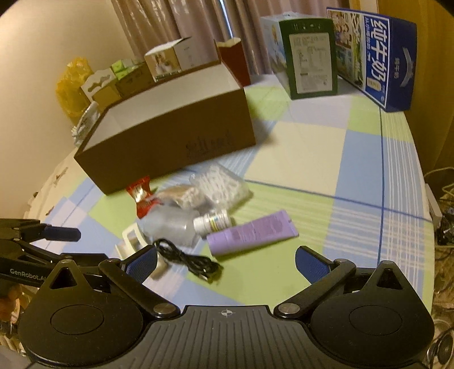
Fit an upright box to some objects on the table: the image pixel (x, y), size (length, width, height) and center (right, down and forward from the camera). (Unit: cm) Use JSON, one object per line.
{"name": "black coiled cable", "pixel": [203, 267], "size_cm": [10.0, 2.4, 2.0], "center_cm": [-5.4, 9.7, 25.9]}
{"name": "purple tube", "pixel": [278, 226], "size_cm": [10.8, 3.7, 2.7], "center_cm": [3.2, 6.2, 25.6]}
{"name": "clear plastic bottle", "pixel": [174, 224], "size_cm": [8.5, 4.9, 3.2], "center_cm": [-8.0, 6.0, 29.4]}
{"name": "clear plastic bag", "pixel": [186, 197], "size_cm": [7.7, 3.6, 3.8], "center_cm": [-6.7, 2.3, 32.0]}

